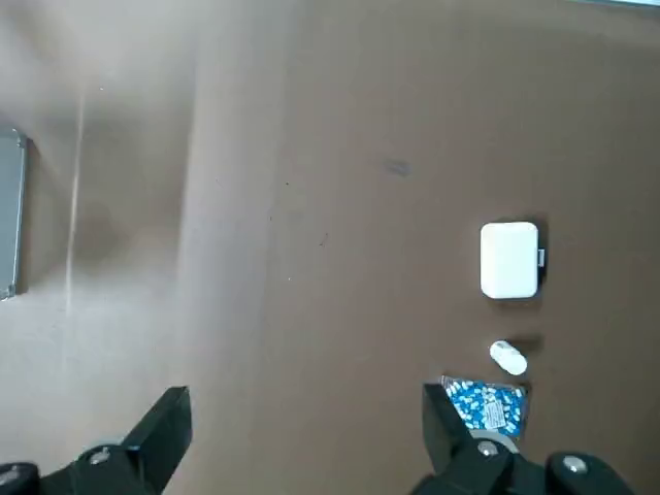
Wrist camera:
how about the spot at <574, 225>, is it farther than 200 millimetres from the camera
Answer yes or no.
yes

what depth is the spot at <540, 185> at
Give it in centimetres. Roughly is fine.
The depth is 58 centimetres.

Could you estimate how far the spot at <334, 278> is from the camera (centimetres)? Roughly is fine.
60 centimetres from the camera.

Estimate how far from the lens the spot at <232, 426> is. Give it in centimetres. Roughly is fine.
It's about 62 centimetres away.

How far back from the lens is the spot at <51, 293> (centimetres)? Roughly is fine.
Roughly 60 centimetres.

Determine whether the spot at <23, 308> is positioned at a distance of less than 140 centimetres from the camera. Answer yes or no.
yes

